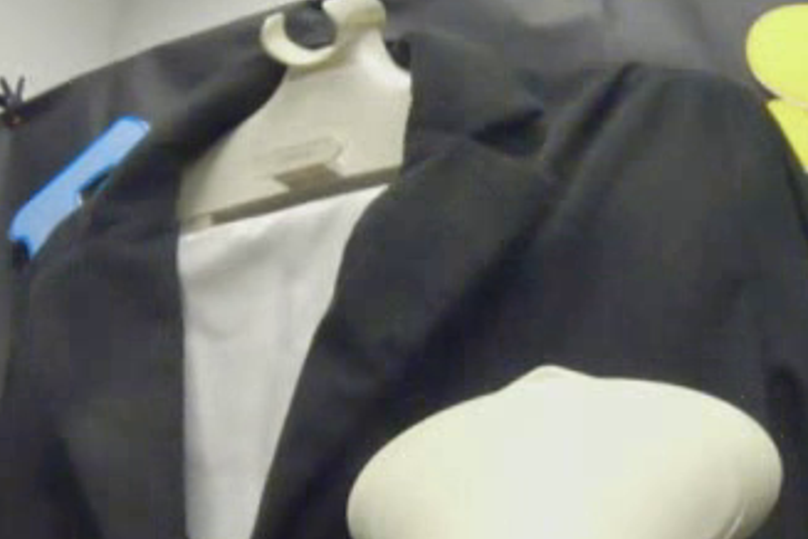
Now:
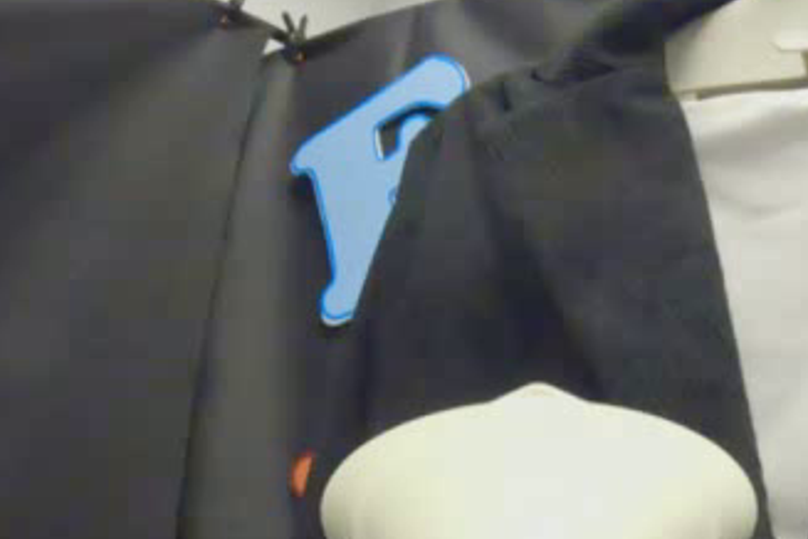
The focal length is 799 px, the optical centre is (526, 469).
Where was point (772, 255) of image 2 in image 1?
[225, 374]
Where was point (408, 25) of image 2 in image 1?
[109, 85]
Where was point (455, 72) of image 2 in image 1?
[141, 128]
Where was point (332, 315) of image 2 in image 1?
hidden
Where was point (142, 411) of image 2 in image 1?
out of view
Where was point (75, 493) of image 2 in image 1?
out of view
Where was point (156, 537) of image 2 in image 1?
out of view
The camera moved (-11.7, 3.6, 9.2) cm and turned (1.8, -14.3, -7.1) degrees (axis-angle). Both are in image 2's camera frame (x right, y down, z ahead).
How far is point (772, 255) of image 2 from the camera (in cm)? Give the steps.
In image 1: (225, 374)
Lens distortion: too large to triangulate
Depth by eye: about 23.2 cm
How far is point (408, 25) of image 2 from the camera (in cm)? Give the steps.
In image 1: (109, 85)
Lens distortion: too large to triangulate
Depth by eye: about 92.7 cm
